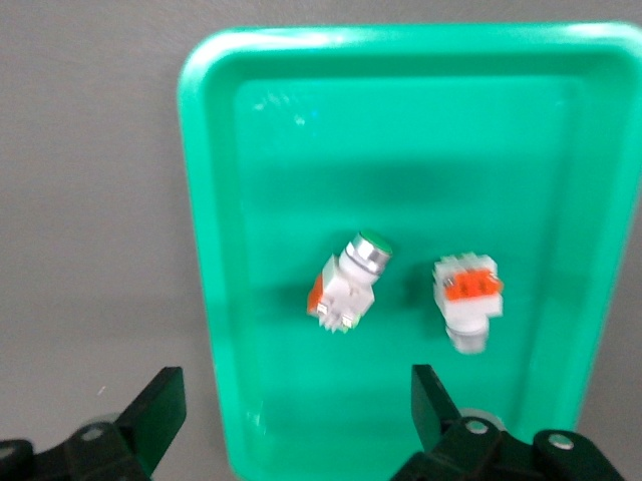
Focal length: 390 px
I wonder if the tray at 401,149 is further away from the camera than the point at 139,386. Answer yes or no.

no

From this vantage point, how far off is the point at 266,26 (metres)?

0.223 metres

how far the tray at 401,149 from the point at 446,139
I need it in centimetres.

2.9 centimetres

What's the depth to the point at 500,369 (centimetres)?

30.5 centimetres

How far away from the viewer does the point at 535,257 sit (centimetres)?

27.2 centimetres

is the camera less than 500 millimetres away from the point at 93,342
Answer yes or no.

yes

